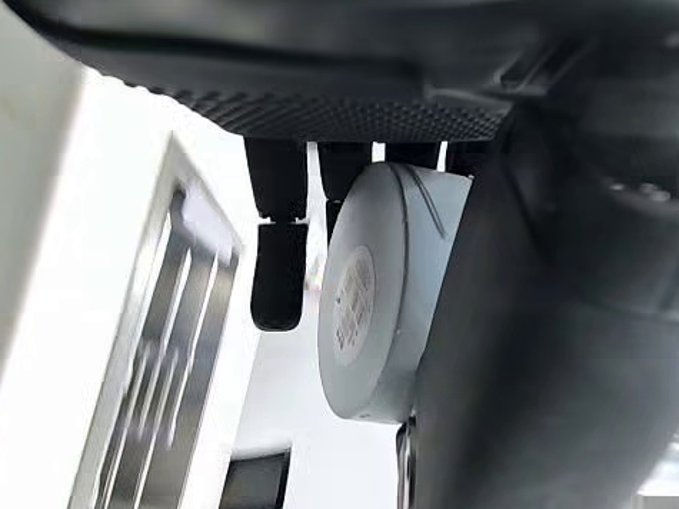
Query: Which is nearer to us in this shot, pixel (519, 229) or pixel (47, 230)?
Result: pixel (519, 229)
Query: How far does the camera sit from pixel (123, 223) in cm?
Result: 27.8
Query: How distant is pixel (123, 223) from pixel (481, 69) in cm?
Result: 27.2
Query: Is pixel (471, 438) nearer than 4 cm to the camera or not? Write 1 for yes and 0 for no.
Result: 0
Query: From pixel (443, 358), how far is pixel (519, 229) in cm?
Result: 2.8
